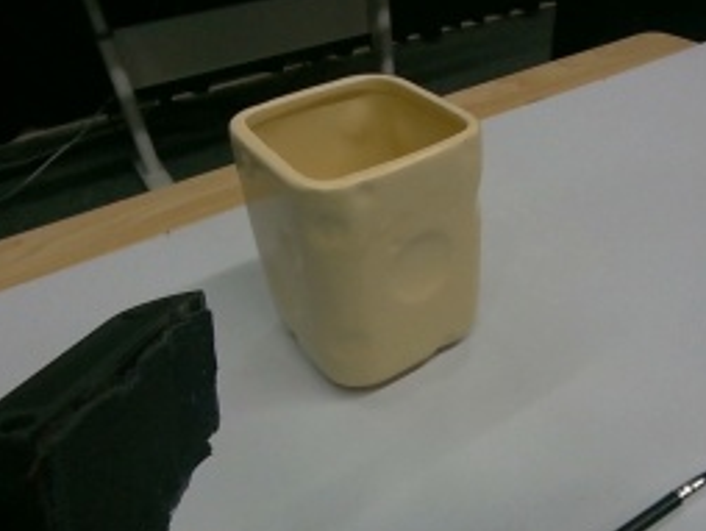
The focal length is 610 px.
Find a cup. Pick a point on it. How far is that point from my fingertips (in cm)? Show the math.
Where the fingertips would meet: at (487, 340), depth ≈ 11.4 cm
Cup: at (357, 151), depth ≈ 29.2 cm
Ahead = object depth - fingertip depth = 29.2 - 11.4 = 17.8 cm
Right of the fingertips ≈ -4.8 cm
Down from the fingertips ≈ -8.0 cm
Total distance = sqrt(ahead^2 + right^2 + down^2) = sqrt(17.8^2 + (-4.8)^2 + (-8.0)^2) = 20.1 cm
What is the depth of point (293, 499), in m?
0.239
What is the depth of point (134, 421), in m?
0.071
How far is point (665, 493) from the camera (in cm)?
23.7
